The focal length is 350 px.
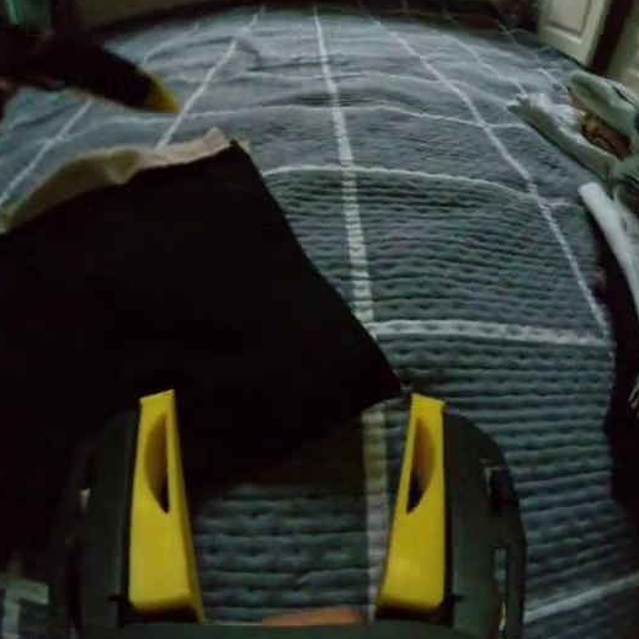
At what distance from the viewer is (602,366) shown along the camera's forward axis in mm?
225

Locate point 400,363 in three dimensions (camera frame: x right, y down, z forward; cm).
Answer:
(5.3, 2.8, 22.2)

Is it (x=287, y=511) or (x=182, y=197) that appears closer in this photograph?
(x=287, y=511)

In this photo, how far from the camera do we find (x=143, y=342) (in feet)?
0.730

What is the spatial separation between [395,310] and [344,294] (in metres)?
0.039

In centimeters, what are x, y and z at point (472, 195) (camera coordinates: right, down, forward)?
(15.5, -13.3, 33.5)

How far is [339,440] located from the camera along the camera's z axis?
0.193 meters

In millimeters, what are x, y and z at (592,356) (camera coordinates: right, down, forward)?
(221, 18, 230)

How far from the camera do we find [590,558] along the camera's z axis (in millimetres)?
144

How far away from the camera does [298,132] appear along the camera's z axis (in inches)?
16.04

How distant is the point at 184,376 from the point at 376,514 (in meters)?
0.145

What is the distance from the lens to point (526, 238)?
0.303m

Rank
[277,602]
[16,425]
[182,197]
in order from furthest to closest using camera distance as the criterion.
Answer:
1. [182,197]
2. [16,425]
3. [277,602]

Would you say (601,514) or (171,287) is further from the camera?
(171,287)

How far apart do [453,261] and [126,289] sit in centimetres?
26.2

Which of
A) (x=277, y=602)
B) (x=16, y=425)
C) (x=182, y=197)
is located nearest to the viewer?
(x=277, y=602)

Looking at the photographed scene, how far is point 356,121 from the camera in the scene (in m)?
0.427

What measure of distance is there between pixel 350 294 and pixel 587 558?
245 mm

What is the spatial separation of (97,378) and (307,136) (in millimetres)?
351

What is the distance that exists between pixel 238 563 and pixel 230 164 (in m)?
0.365

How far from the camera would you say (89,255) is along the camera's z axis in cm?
26.9

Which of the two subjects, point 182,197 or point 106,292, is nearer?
point 106,292

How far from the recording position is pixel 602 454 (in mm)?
184
